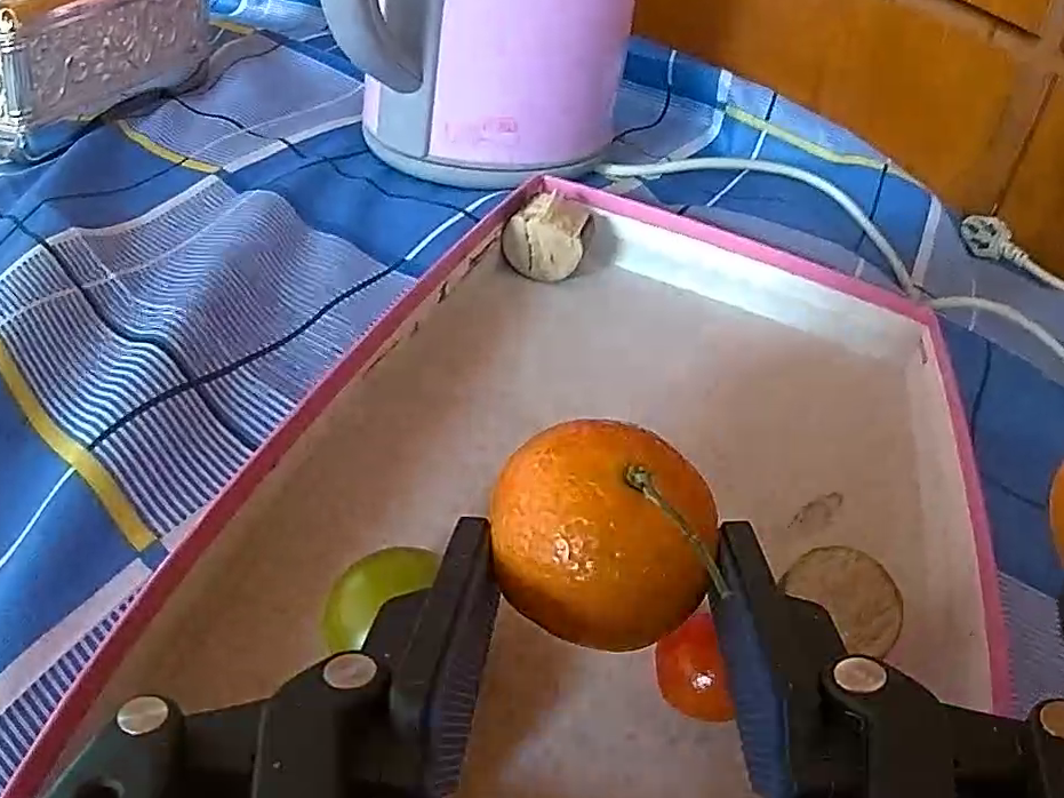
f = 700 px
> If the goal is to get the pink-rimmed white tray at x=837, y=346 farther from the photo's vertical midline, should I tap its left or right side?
Left.
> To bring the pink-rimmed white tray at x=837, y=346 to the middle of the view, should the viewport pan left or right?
Right.
